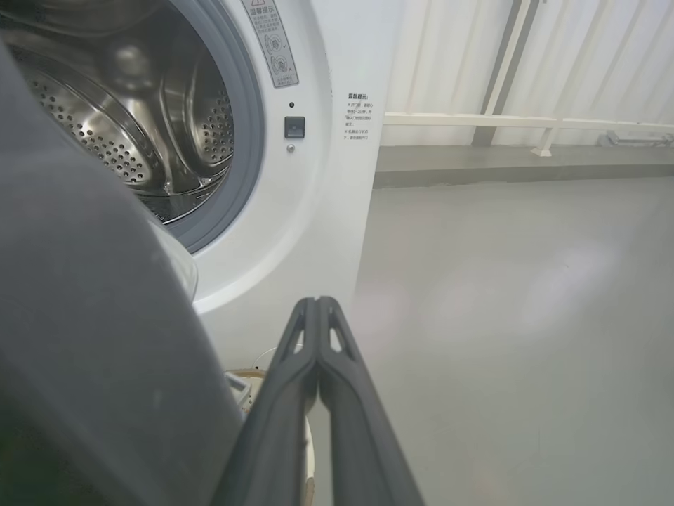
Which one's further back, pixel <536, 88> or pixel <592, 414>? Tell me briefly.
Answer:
pixel <536, 88>
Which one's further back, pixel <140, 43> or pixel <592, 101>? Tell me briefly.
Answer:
pixel <592, 101>
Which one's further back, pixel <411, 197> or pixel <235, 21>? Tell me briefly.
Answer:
pixel <411, 197>
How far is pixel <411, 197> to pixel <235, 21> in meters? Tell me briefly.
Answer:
Looks like 1.014 metres.
